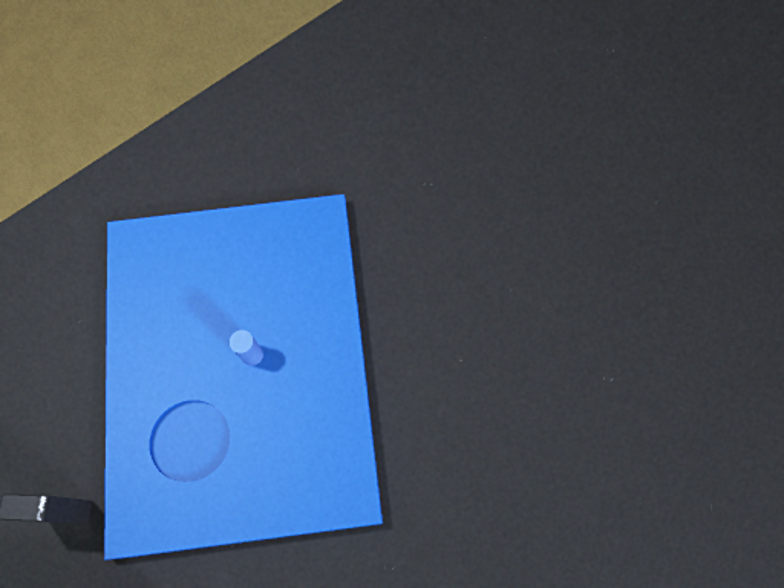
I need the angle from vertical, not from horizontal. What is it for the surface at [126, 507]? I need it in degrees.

90

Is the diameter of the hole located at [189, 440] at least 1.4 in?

yes

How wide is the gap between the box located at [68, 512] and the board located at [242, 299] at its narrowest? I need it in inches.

0.5

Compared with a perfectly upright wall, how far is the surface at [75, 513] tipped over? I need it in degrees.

0

